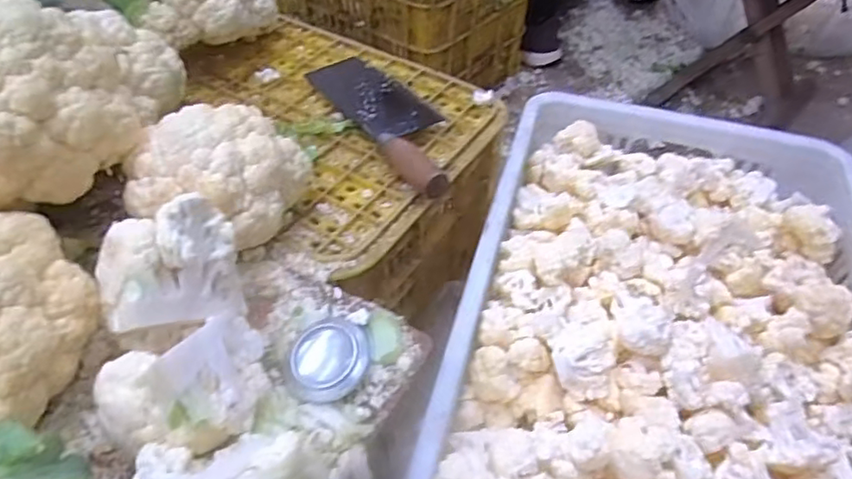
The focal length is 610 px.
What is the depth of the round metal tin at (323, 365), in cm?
44.5
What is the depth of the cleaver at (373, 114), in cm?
66.5
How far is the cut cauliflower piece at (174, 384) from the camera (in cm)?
38.8
